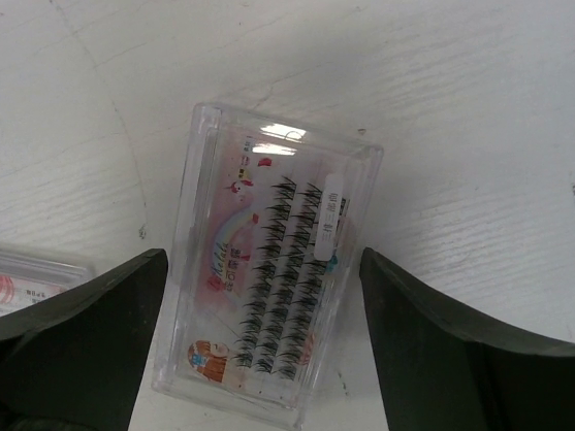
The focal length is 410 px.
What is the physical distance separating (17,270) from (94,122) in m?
0.07

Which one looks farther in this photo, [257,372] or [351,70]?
[257,372]

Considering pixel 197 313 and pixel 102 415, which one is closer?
pixel 102 415

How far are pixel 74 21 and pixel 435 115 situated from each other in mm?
128

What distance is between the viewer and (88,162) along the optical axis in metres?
0.15

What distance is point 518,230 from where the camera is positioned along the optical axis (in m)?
0.14

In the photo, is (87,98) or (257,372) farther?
(257,372)

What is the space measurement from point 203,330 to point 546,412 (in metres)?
0.13

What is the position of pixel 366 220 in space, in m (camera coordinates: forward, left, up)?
(0.145, -0.028, -0.002)

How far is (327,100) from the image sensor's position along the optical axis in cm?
13.6

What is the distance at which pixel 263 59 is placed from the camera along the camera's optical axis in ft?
0.44

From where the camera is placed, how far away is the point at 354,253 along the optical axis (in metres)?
0.15

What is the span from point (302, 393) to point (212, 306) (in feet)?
0.17

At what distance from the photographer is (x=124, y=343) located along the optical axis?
110 mm

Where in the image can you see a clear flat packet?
(278, 303)

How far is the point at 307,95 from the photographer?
13.7cm

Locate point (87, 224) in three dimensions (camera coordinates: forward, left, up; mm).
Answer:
(159, 80, -4)

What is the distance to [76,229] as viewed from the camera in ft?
0.53
